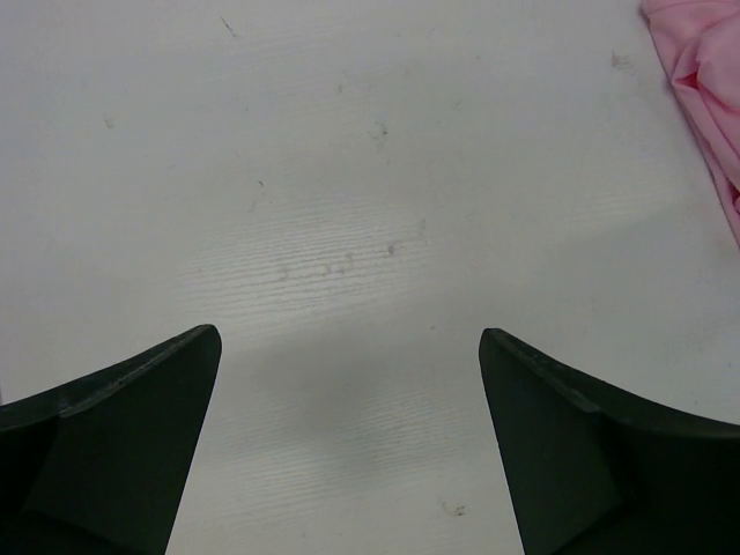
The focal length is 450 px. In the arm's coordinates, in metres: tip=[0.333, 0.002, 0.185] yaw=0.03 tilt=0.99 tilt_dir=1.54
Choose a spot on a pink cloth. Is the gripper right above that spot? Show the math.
Pink cloth: pixel (695, 31)
Where the gripper would land: (336, 334)
Error right in the picture ≈ 0.267 m
Error up in the picture ≈ 0.229 m
Picture right, in the arm's axes = (cos(yaw), sin(yaw)) = (cos(0.03), sin(0.03)) = (1.000, 0.030)
Picture up, in the arm's axes = (-sin(yaw), cos(yaw)) = (-0.030, 1.000)
Move = error right × picture right + error up × picture up = 0.267 × (1.000, 0.030) + 0.229 × (-0.030, 1.000) = (0.260, 0.237) m
New position = tip + move = (0.333, 0.002) + (0.260, 0.237) = (0.593, 0.239) m
Distance to move = √(0.260² + 0.237²) = 0.352 m
Lined up (within 0.02 m)? 0.352 ≥ 0.02, so no
